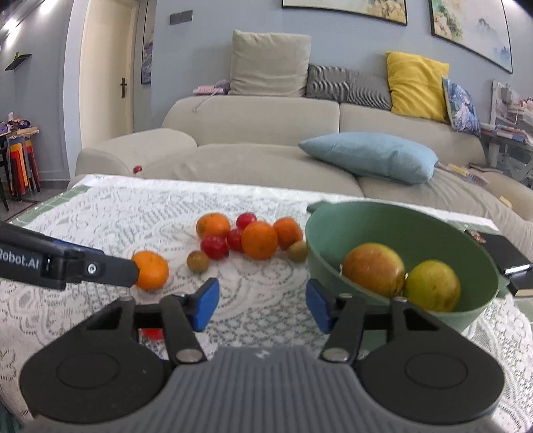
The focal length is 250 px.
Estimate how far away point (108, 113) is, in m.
2.215
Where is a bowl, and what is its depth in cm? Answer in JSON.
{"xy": [337, 227], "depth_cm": 27.5}
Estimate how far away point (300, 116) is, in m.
1.206
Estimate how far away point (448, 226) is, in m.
0.240
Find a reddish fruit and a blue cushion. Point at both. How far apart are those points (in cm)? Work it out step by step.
Reddish fruit: pixel (213, 245), depth ≈ 30.0 cm
Blue cushion: pixel (365, 154), depth ≈ 70.7 cm
Difference across the image ≈ 44.8 cm
Depth difference = 70.7 - 30.0 = 40.7 cm
Total distance = √(difference across the image² + depth difference²) = √(44.8² + 40.7²) = 60.5 cm
